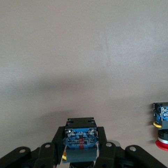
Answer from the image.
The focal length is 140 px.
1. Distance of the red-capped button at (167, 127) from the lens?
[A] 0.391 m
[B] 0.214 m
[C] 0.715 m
[B] 0.214 m
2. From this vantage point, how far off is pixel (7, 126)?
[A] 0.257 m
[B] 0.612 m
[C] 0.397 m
[A] 0.257 m
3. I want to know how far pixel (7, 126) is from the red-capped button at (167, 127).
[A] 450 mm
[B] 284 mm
[B] 284 mm
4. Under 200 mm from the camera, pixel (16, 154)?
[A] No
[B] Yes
[B] Yes
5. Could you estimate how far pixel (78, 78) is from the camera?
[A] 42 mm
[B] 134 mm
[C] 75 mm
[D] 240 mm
[D] 240 mm
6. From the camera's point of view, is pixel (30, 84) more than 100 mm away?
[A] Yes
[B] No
[A] Yes
